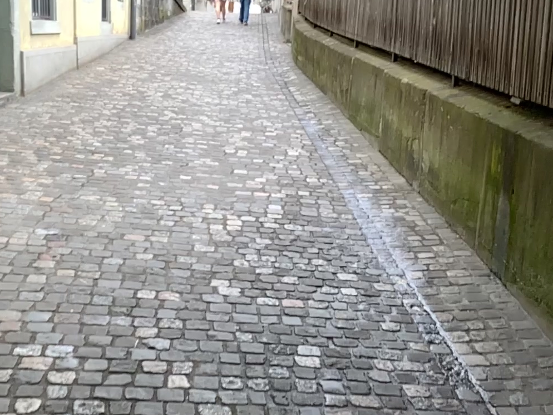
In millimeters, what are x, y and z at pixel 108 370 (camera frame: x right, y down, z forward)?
(-587, 572, 3056)

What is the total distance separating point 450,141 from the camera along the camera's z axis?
5.05 meters

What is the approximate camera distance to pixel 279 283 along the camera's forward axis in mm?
4062

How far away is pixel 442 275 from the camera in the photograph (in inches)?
171

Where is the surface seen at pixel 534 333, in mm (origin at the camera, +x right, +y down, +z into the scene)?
(1037, 510, 3637)

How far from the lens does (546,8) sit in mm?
4020

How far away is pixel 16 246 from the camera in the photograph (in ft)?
13.8

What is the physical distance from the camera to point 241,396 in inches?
117

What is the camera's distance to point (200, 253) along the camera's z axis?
4364 millimetres

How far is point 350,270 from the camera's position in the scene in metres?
4.31

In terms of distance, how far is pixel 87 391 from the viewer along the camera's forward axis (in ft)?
9.49
